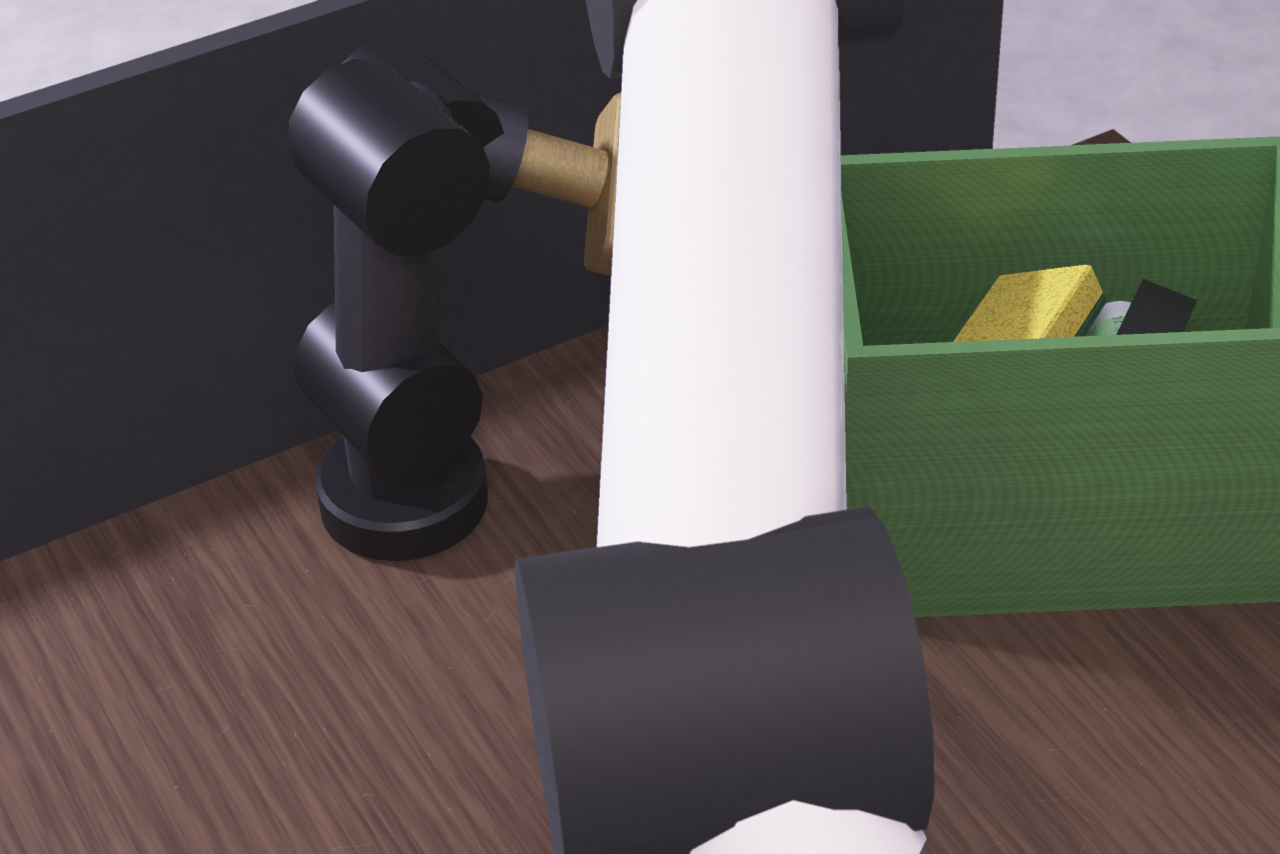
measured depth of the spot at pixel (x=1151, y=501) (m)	1.46
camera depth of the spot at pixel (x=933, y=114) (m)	2.05
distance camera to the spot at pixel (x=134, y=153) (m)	1.67
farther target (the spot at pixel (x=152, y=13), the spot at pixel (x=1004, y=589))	spot at pixel (x=152, y=13)
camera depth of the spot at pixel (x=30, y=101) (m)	1.61
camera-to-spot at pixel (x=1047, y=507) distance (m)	1.47
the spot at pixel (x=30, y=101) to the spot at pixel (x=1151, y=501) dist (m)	0.79
